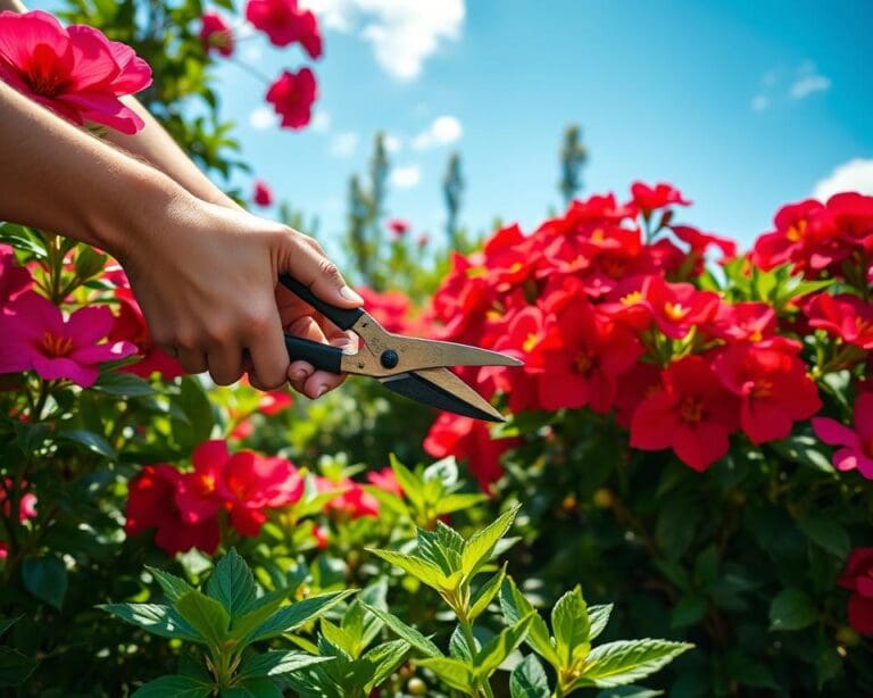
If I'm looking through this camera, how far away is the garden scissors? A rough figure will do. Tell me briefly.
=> About 61 centimetres from the camera.
